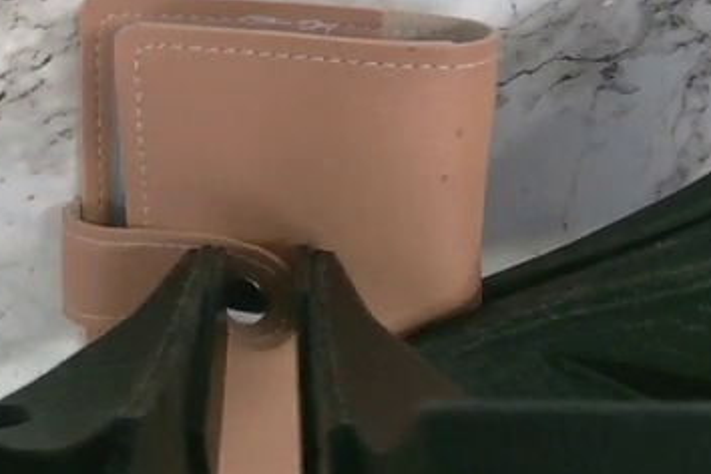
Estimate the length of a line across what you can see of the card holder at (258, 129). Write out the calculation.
Real size: about 8.1 cm
Edges: (65, 236), (479, 269)
Size in the image = sqrt((479 - 65)^2 + (269 - 236)^2) = 415 px
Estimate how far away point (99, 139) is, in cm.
15.5
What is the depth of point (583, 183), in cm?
21.3
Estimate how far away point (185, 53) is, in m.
0.135
